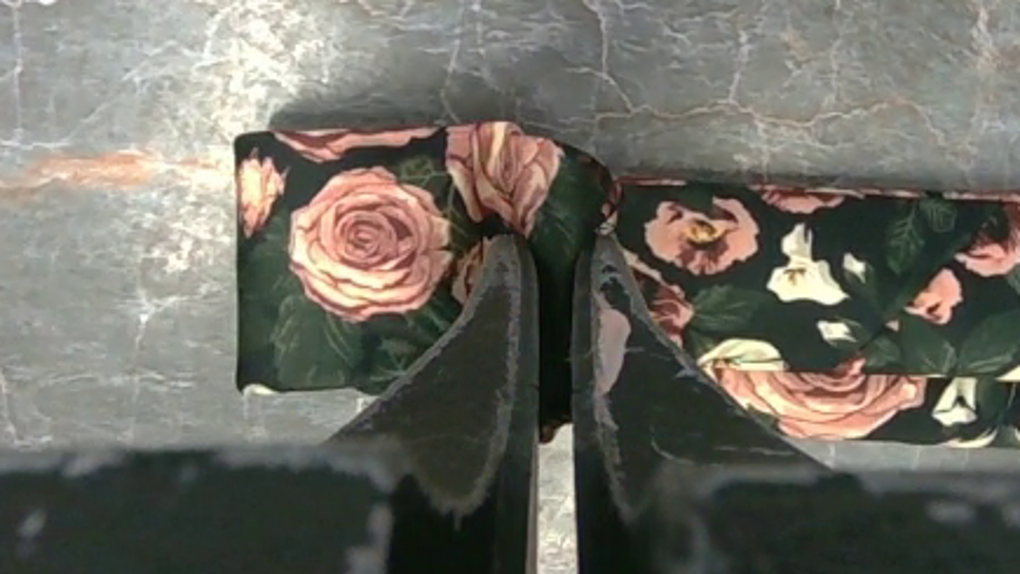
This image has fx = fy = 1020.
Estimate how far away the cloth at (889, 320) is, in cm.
18.9
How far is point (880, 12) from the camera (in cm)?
17.8
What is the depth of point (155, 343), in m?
0.177
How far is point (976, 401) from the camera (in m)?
0.184
